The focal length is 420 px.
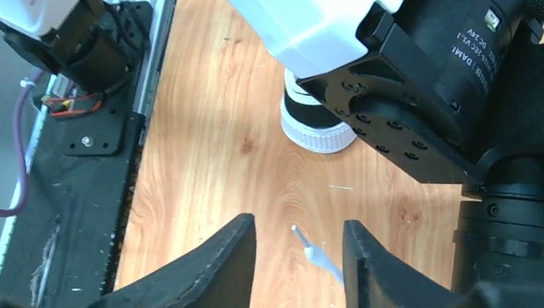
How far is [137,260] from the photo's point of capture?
41.1cm

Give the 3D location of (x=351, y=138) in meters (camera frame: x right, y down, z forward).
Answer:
(0.076, -0.014, 0.387)

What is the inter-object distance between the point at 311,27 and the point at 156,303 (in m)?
0.092

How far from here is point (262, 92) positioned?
0.446 meters

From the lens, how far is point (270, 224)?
0.388m

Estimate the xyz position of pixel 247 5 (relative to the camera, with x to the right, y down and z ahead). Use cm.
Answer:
(-0.8, -5.0, 14.4)

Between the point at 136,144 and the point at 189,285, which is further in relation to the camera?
the point at 136,144

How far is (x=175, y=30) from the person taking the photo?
51.1 cm

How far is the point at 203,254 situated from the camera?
111 mm

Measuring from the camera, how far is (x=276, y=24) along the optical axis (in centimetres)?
13.9

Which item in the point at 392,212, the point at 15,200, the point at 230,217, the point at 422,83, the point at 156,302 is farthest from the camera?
the point at 15,200

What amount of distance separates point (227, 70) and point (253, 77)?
0.032 meters

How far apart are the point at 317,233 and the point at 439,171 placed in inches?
8.80

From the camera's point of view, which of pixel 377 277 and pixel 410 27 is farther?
pixel 410 27

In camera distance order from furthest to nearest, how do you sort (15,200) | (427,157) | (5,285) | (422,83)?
(15,200), (5,285), (427,157), (422,83)

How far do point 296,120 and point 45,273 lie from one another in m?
0.293

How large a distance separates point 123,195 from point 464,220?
35.4 cm

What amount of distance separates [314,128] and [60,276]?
29.1 cm

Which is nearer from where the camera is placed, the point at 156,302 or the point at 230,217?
the point at 156,302

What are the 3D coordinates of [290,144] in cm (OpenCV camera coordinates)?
(2.0, -0.9, 41.4)

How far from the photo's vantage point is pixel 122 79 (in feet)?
1.571

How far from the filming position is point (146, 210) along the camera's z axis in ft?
1.406

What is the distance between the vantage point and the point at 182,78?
18.90 inches
